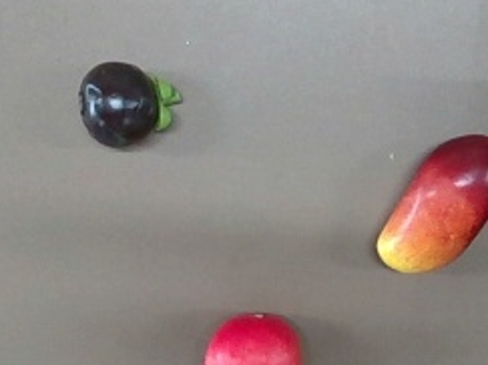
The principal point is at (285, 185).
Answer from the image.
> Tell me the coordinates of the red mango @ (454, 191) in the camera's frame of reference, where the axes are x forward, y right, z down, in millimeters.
556, 121, 5
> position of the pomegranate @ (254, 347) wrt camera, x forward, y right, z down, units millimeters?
574, -23, 120
